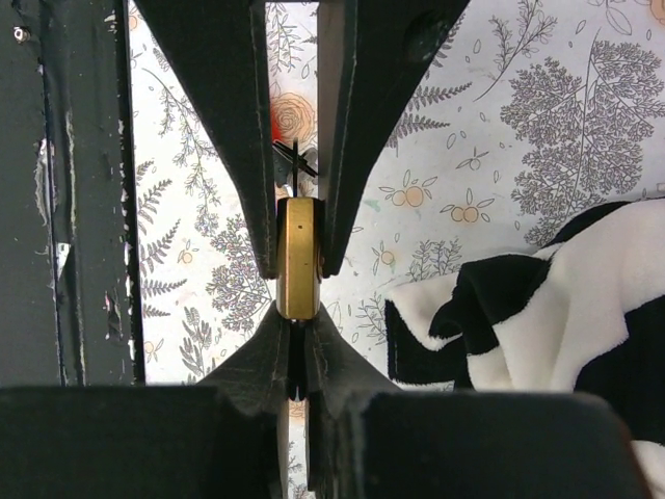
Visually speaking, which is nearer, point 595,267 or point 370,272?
point 595,267

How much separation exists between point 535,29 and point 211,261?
0.835ft

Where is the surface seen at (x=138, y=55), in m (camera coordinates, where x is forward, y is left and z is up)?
(0.314, 0.140, 0.139)

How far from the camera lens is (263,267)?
0.126 meters

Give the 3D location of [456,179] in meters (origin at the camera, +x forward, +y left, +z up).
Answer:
(0.290, -0.078, 0.044)

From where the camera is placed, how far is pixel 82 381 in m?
0.325

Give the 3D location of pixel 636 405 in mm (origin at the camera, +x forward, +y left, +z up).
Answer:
(206, -134, -69)

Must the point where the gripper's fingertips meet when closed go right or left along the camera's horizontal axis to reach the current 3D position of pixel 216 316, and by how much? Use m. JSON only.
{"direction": "left", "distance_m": 0.071}

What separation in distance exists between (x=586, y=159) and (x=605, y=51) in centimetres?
6.4

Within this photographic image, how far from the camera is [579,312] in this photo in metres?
0.215

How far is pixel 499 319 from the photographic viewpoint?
0.225 metres

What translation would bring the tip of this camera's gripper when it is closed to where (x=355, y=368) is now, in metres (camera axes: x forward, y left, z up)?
(-0.060, -0.016, -0.003)

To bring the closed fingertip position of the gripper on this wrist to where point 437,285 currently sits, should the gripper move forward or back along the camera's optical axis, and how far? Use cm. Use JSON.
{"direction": "forward", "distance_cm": 13.4}

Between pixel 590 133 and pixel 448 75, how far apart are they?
0.301ft

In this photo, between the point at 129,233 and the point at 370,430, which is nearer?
the point at 370,430

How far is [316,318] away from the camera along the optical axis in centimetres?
12.0

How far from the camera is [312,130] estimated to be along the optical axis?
0.984 feet

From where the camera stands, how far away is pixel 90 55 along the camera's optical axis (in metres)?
0.317

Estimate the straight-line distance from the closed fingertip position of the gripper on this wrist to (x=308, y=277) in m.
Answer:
0.036

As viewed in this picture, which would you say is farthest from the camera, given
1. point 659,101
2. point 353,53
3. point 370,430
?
point 659,101

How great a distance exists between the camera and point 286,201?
0.115m

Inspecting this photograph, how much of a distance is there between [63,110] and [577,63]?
1.147 ft

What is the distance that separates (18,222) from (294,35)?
248 millimetres

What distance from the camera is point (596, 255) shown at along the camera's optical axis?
0.734 ft

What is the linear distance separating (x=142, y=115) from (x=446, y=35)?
11.35 inches

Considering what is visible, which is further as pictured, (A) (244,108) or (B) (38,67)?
(B) (38,67)

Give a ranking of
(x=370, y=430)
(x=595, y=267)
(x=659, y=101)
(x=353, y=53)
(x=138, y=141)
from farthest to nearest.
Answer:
(x=138, y=141) → (x=659, y=101) → (x=595, y=267) → (x=353, y=53) → (x=370, y=430)
